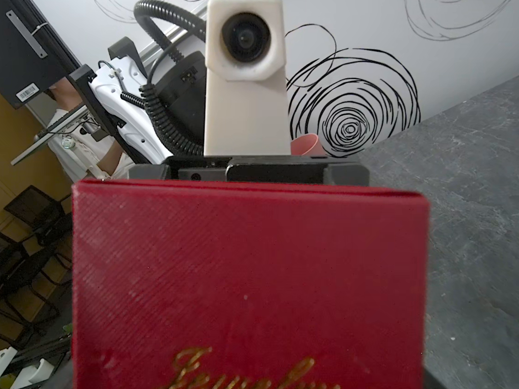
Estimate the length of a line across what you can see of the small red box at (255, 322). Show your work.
Actual span ≈ 7.6 cm
Endpoints: (74, 321), (422, 323)
Apparent span = √((422 - 74)² + (323 - 321)²) = 348 px
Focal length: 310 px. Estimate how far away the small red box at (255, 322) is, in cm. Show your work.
Depth = focal length · actual span / apparent span = 310 · 7.6 / 348 = 6.8 cm
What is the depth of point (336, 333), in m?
0.067
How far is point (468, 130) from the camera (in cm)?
53.0
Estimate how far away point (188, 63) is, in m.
0.233
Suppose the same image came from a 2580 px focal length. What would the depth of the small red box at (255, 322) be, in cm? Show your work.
Depth = focal length · actual span / apparent span = 2580 · 7.6 / 348 = 56.3 cm
